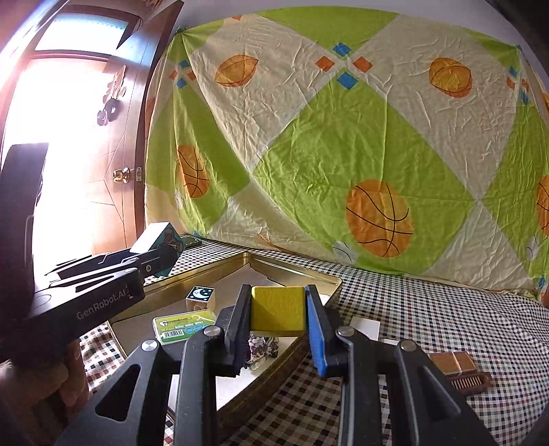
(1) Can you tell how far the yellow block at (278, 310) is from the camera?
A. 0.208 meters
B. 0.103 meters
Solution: B
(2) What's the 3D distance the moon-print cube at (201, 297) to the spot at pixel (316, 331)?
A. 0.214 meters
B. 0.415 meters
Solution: A
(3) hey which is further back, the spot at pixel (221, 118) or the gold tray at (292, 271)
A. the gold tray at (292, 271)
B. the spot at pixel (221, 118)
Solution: B
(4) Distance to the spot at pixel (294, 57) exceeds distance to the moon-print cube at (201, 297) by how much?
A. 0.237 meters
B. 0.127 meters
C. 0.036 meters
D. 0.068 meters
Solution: B
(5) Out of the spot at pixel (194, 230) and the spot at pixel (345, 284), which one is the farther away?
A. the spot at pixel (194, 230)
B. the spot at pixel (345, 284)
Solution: A
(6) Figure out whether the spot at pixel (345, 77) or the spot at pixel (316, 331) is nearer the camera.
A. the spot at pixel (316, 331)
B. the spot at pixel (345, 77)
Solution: A
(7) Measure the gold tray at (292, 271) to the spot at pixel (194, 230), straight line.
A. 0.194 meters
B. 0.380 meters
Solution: B
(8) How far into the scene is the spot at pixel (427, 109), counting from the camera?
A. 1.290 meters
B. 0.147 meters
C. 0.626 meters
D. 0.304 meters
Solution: D
